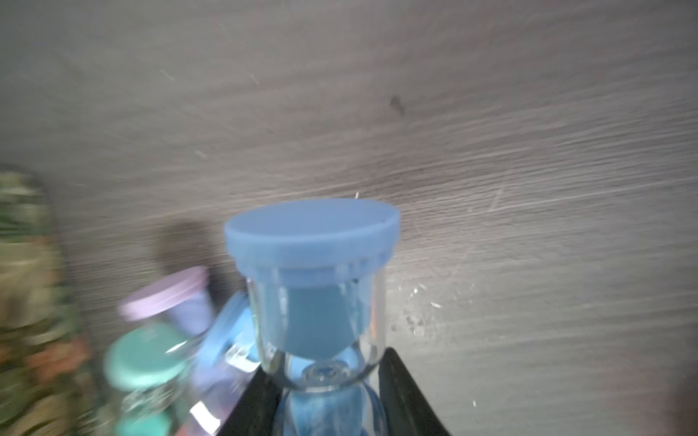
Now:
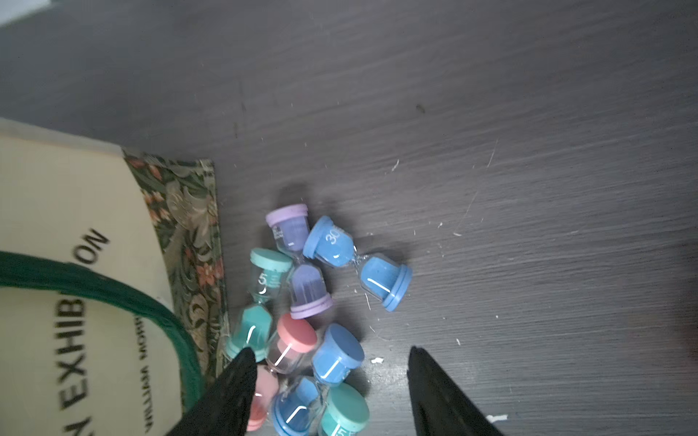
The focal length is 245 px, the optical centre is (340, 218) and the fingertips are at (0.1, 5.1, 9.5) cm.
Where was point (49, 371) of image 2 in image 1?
out of view
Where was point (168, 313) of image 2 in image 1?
out of view
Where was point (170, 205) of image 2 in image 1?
out of view
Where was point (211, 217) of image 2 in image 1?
[47, 272]
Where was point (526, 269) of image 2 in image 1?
[518, 350]
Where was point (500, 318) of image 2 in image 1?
[478, 405]
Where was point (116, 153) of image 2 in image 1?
out of view
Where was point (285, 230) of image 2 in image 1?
[171, 314]
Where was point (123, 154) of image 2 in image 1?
out of view
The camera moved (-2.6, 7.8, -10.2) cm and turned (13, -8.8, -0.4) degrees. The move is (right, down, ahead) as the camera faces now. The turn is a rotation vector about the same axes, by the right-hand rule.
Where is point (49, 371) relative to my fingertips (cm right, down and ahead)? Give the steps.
Same point in image 1: out of view, so can't triangulate
Depth ~ 12.6 cm
Right of the camera ~ -15.0 cm
Down from the camera ~ 7.4 cm
Offset = (right, down, depth) - fingertips = (-15.0, 7.4, 12.6) - (0.1, 5.1, 9.5) = (-15.1, 2.3, 3.1) cm
Between the fingers? no
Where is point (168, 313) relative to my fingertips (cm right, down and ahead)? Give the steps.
Same point in image 1: out of view, so can't triangulate
Depth ~ 18.2 cm
Right of the camera ~ -12.8 cm
Down from the camera ~ 6.5 cm
Offset = (right, down, depth) - fingertips = (-12.8, 6.5, 18.2) - (0.1, 5.1, 9.5) = (-12.9, 1.4, 8.7) cm
Between the fingers? no
